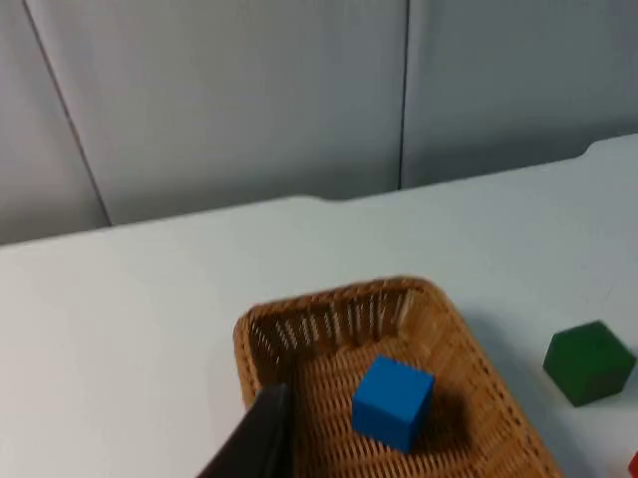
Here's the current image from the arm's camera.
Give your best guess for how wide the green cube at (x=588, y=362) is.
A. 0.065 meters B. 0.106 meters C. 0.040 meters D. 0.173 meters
A
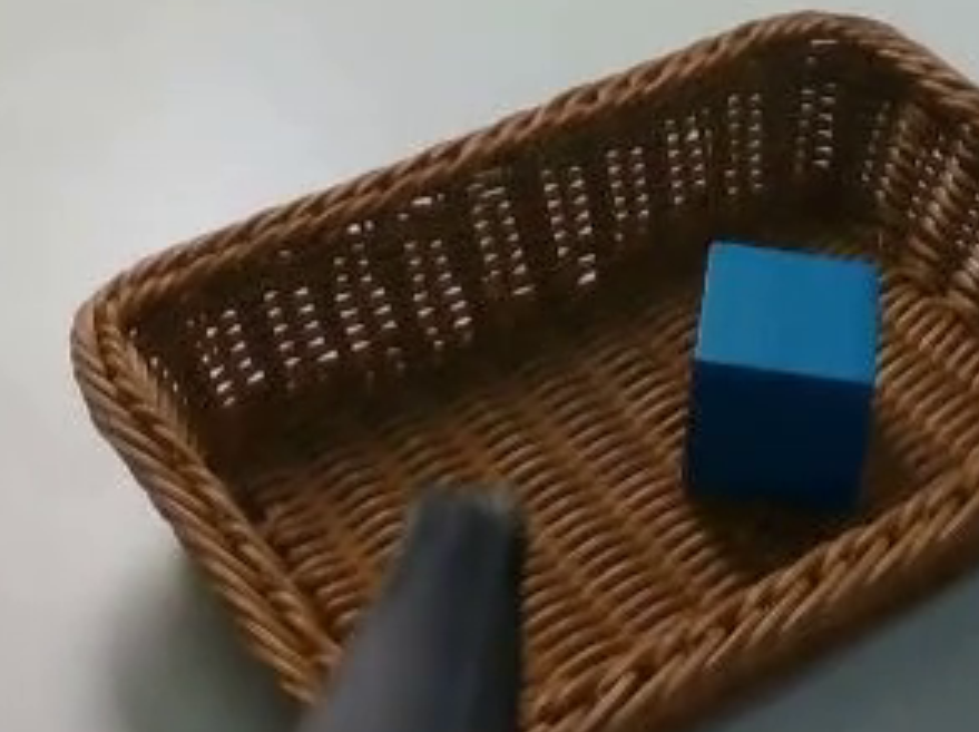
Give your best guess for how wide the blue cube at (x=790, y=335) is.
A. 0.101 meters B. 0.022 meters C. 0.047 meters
C
